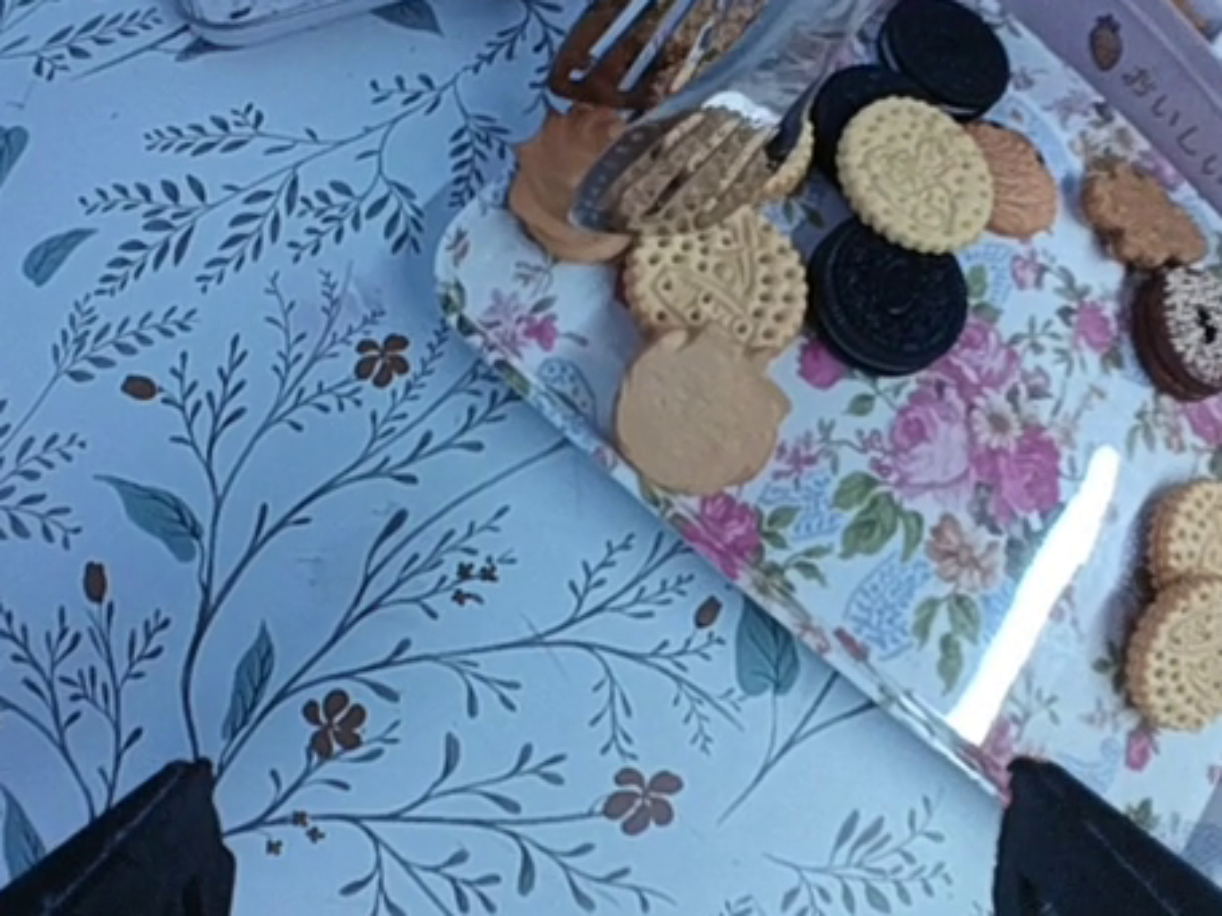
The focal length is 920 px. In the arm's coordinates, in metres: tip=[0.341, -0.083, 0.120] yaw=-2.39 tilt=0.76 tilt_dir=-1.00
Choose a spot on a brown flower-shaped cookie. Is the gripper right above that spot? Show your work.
Brown flower-shaped cookie: at (1137, 218)
Where the gripper would land: (525, 727)
Error right in the picture: about 0.195 m
Error up in the picture: about 0.146 m
Picture right, in the arm's axes = (cos(yaw), sin(yaw)) = (cos(-2.39), sin(-2.39)) = (-0.731, -0.683)
Picture up, in the arm's axes = (-sin(yaw), cos(yaw)) = (0.683, -0.731)
Move = error right * picture right + error up * picture up = 0.195 * (-0.731, -0.683) + 0.146 * (0.683, -0.731) = (-0.043, -0.240) m
Target = tip + move = (0.341, -0.083) + (-0.043, -0.240) = (0.298, -0.323) m
Length of the move = sqrt((-0.043)^2 + (-0.240)^2) = 0.244 m
Lined up (within 0.02 m)? 0.244 >= 0.02, so no
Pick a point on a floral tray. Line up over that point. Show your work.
Floral tray: at (941, 522)
Where the gripper would land: (525, 727)
Error right in the picture: about 0.111 m
Error up in the picture: about 0.050 m
Picture right, in the arm's axes = (cos(yaw), sin(yaw)) = (cos(-2.39), sin(-2.39)) = (-0.731, -0.683)
Picture up, in the arm's axes = (-sin(yaw), cos(yaw)) = (0.683, -0.731)
Move = error right * picture right + error up * picture up = 0.111 * (-0.731, -0.683) + 0.050 * (0.683, -0.731) = (-0.047, -0.112) m
Target = tip + move = (0.341, -0.083) + (-0.047, -0.112) = (0.294, -0.195) m
Length of the move = sqrt((-0.047)^2 + (-0.112)^2) = 0.121 m
Lined up before moving (within 0.02 m)? 0.121 >= 0.02, so no
